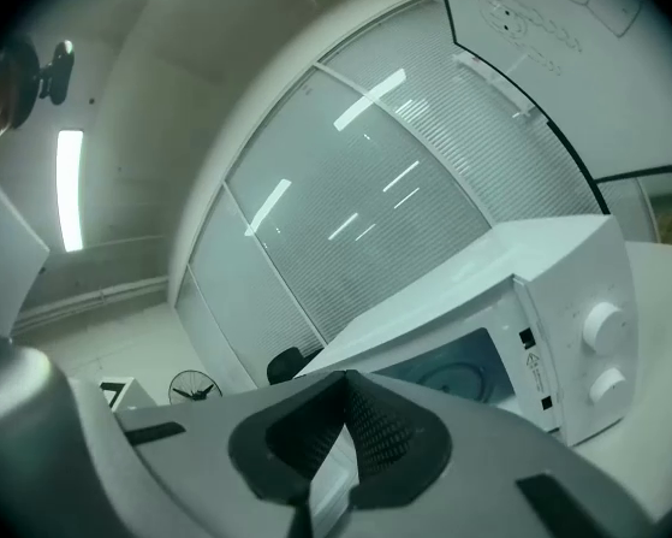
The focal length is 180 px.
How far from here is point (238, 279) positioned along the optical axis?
1.334 m

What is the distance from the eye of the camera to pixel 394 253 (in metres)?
0.804

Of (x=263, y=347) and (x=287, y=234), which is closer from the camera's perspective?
(x=287, y=234)

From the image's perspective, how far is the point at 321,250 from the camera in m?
0.974

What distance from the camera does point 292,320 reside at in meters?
1.132

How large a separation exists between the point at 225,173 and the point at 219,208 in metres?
0.288

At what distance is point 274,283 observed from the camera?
1161 millimetres

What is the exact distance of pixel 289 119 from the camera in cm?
95.0

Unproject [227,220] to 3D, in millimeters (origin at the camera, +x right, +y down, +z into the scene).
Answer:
(-854, -387, 1314)

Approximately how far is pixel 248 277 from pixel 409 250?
1.107 metres

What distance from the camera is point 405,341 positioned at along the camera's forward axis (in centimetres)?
17.3

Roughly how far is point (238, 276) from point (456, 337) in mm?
1469

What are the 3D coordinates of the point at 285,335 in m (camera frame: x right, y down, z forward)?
(-0.350, 0.452, 1.182)

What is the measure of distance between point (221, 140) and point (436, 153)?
1666mm

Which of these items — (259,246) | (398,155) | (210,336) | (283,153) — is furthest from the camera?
(210,336)

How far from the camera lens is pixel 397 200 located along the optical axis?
767 mm

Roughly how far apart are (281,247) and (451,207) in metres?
0.928

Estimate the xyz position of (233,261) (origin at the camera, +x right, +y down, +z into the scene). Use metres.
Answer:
(-0.805, -0.064, 1.338)

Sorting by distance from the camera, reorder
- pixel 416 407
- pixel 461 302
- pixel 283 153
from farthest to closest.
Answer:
pixel 283 153 > pixel 461 302 > pixel 416 407

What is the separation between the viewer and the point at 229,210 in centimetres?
129.3

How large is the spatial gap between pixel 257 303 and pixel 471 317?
1.341 meters

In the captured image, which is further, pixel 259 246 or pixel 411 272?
pixel 259 246

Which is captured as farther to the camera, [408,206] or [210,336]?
[210,336]
